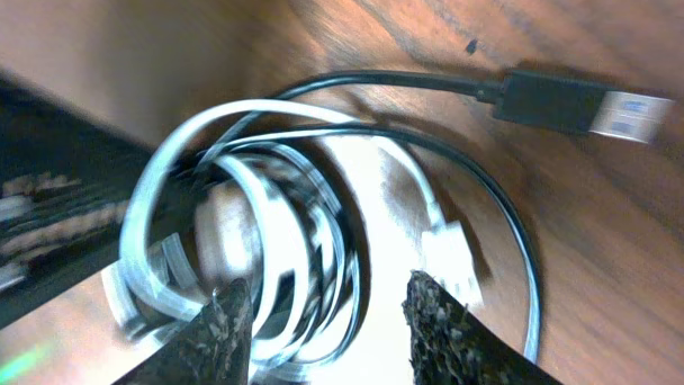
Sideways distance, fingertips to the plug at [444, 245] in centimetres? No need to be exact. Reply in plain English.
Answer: 4 centimetres to the right or so.
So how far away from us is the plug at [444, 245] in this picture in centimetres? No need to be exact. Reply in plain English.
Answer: Around 13 centimetres.
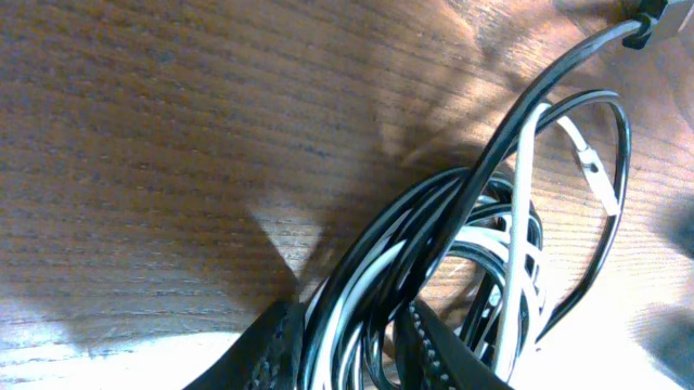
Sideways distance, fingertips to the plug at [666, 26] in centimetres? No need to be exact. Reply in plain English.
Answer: 11 centimetres to the right or so.
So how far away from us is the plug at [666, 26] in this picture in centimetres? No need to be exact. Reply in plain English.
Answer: Around 12 centimetres.
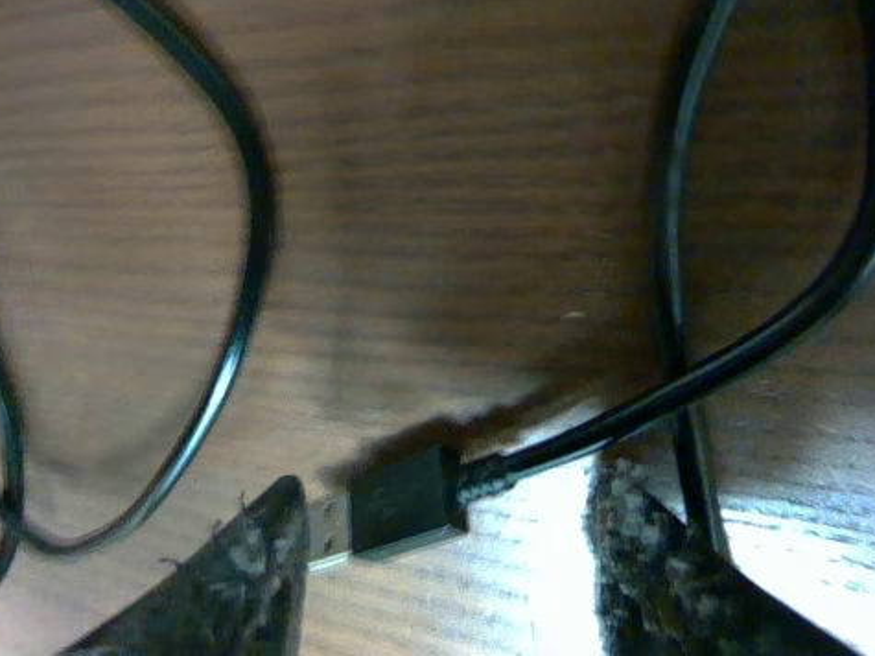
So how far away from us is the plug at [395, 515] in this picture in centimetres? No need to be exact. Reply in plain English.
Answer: Around 10 centimetres.
